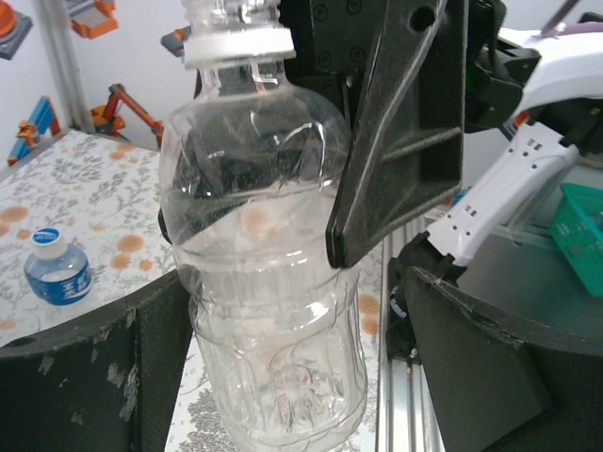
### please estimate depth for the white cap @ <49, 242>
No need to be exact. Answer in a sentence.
The white cap @ <49, 242> appears at a camera distance of 15 in.

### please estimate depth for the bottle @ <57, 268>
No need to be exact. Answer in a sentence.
The bottle @ <57, 268> appears at a camera distance of 16 in.

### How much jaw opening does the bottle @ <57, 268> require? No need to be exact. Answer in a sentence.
The breadth of the bottle @ <57, 268> is about 3 in.

